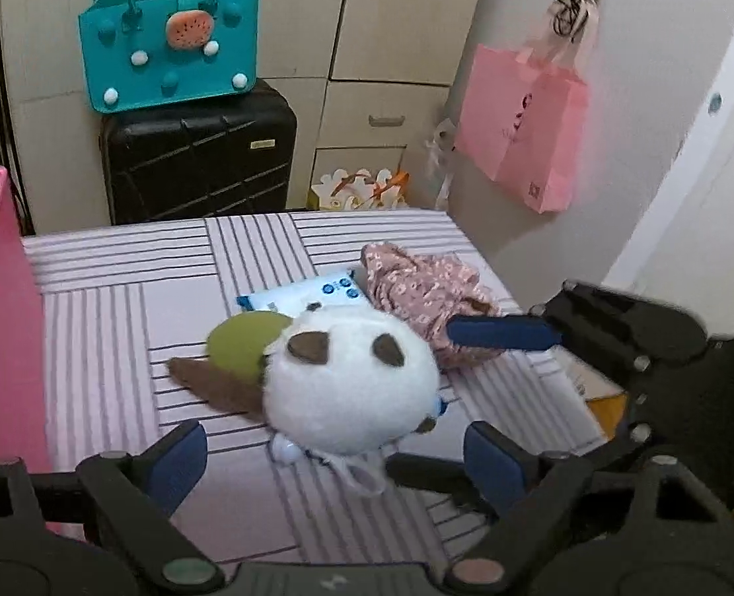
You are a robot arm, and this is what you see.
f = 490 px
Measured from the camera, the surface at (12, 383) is 7 in away.
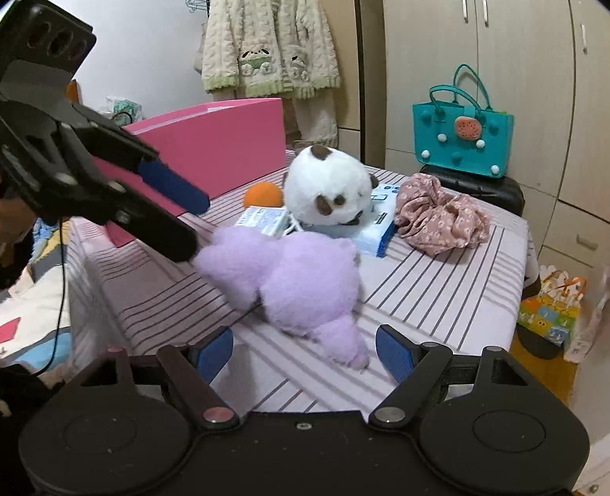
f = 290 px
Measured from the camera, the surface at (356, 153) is 51 in away.
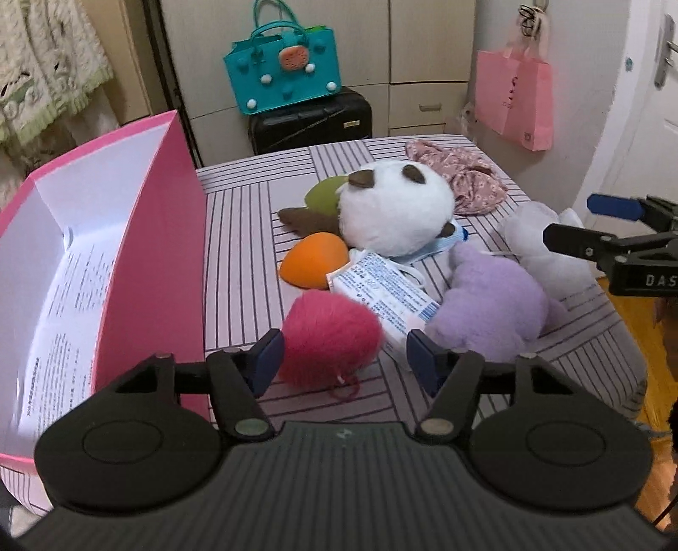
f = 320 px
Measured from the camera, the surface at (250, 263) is 10 in away.
